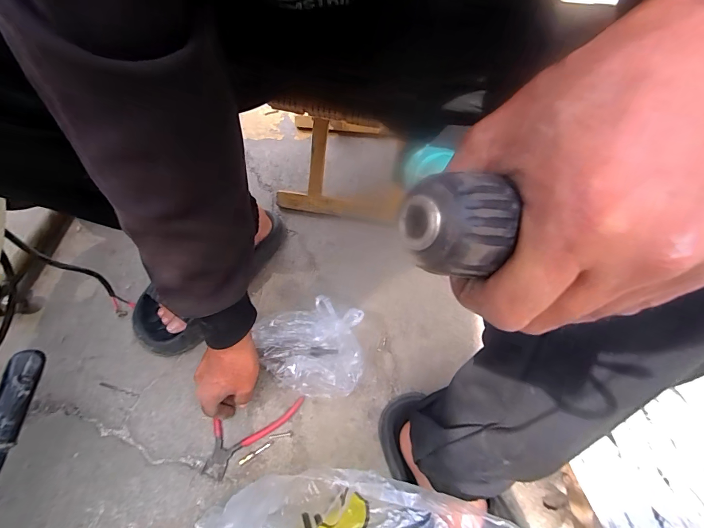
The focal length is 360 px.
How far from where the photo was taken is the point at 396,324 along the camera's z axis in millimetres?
575

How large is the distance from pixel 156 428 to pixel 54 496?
0.13 meters

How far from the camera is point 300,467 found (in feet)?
1.56

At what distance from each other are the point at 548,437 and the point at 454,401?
0.398 feet

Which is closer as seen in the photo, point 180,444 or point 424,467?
point 424,467

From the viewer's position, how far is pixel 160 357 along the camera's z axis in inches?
20.99

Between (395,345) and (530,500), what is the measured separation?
260mm

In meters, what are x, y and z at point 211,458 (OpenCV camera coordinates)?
(-0.186, 0.259, 0.474)

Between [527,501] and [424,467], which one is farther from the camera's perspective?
[527,501]

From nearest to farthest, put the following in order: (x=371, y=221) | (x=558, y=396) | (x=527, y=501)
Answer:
(x=558, y=396)
(x=527, y=501)
(x=371, y=221)

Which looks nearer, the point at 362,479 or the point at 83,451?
the point at 362,479

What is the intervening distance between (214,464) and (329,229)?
413mm

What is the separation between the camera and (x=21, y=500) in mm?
447

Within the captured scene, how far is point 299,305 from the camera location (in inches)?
23.02

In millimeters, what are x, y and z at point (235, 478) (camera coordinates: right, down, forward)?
(-152, 279, 464)

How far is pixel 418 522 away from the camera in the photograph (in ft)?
1.23

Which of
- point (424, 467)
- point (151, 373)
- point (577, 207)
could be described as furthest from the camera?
point (151, 373)

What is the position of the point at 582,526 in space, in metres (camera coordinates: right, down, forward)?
(0.267, 0.303, 0.411)

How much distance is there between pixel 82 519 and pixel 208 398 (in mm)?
218

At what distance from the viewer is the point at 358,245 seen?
65.5cm

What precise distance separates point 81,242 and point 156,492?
1.454 feet

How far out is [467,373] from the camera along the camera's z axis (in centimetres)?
37.3

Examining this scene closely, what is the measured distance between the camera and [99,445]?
478 millimetres
